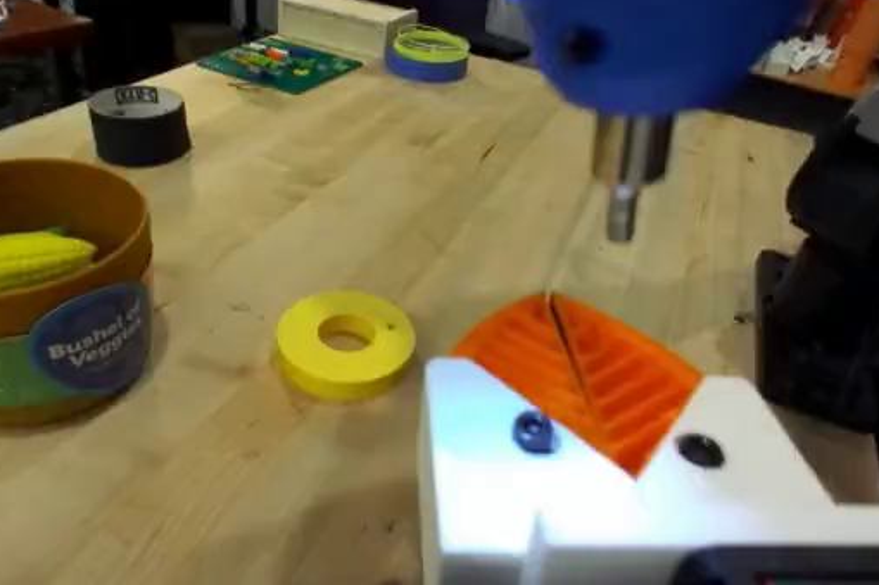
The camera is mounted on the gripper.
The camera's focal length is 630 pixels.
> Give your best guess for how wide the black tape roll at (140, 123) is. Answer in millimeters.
82 mm
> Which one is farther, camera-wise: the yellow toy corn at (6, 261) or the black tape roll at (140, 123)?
The black tape roll
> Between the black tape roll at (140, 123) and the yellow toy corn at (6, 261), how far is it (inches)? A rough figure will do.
10 in
